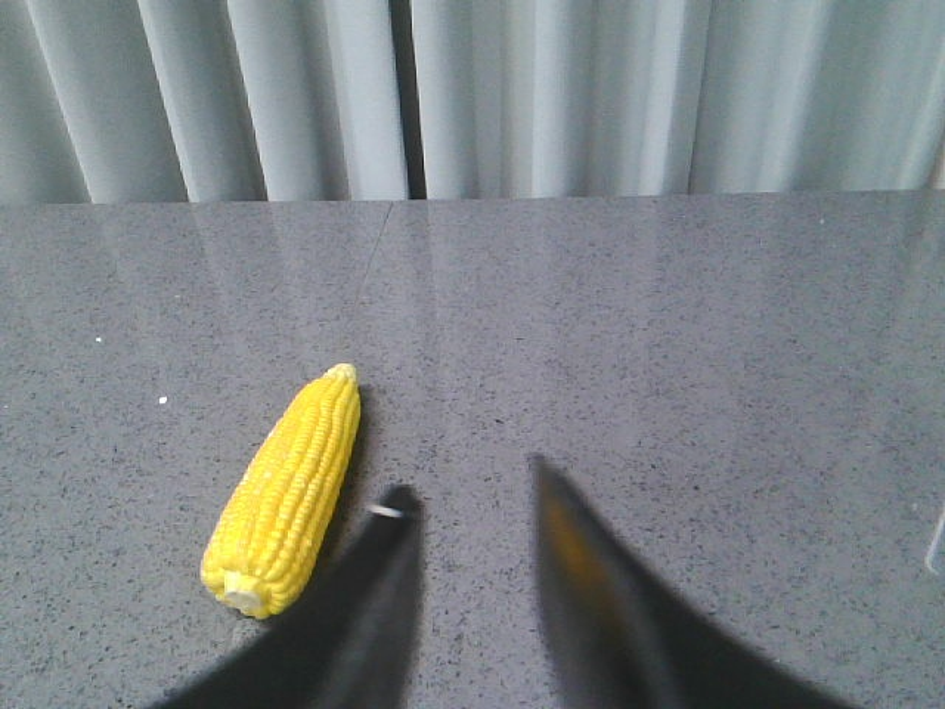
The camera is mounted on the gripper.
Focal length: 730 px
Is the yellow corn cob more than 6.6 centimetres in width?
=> no
